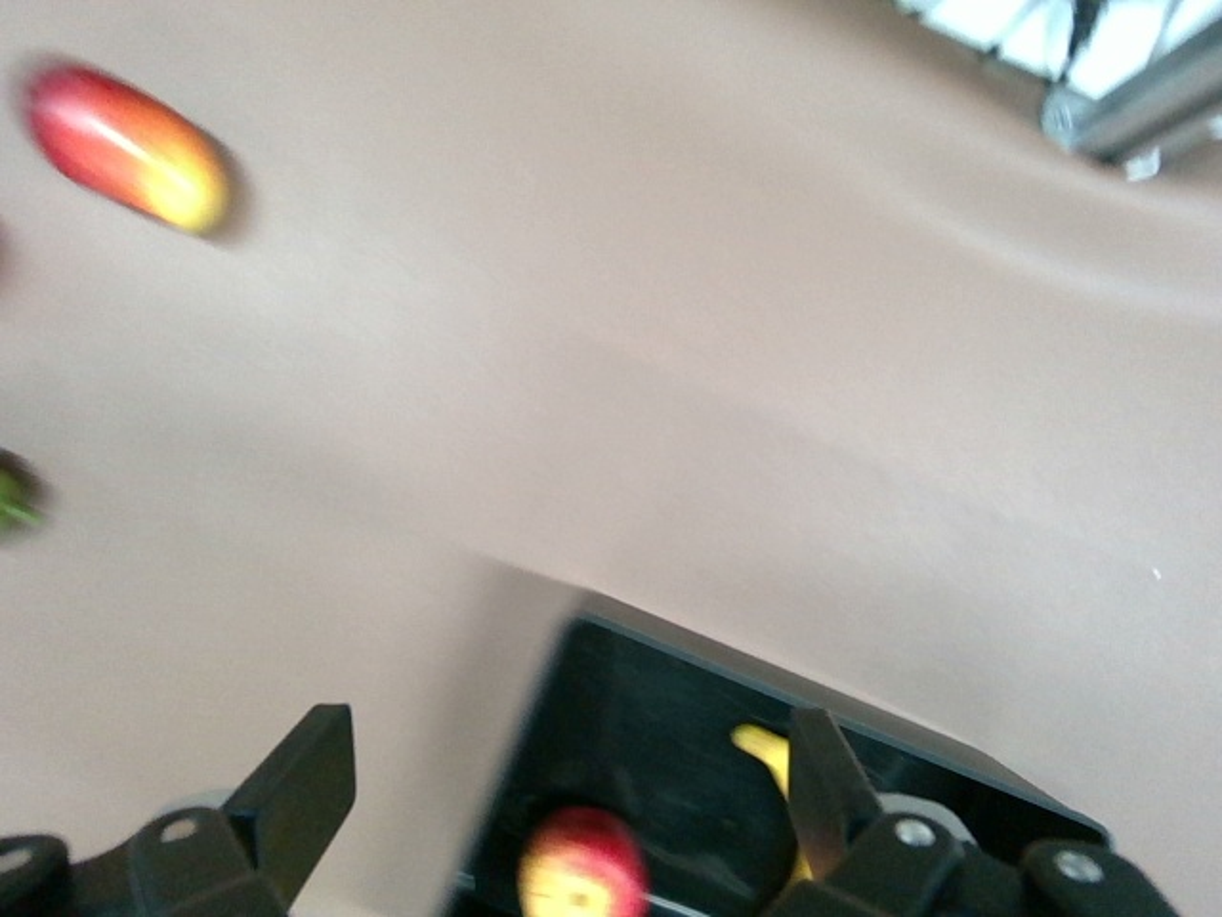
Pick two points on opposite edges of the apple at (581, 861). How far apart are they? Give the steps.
Real size ≈ 7.2 cm
Edges: (522, 861), (642, 861)
Size in the image = 642 − 522 = 120 px
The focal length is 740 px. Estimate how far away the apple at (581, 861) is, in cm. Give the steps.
Depth = focal length × real size ÷ size in the image = 740 × 7.2 ÷ 120 = 44.4 cm
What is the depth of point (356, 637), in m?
0.485
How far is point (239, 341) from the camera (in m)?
0.474
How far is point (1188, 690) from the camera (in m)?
0.490
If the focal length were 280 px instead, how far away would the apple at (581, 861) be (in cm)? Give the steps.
Depth = focal length × real size ÷ size in the image = 280 × 7.2 ÷ 120 = 16.8 cm
